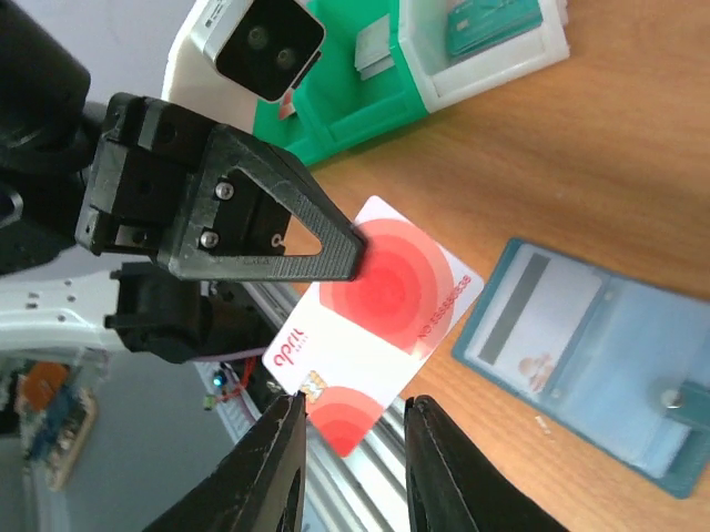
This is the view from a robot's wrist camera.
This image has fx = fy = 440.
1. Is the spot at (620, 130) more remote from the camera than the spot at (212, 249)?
Yes
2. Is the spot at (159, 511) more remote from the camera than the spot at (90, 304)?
Yes
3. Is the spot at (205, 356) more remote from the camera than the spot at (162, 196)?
Yes
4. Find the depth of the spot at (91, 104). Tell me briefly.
Roughly 22.5 cm.
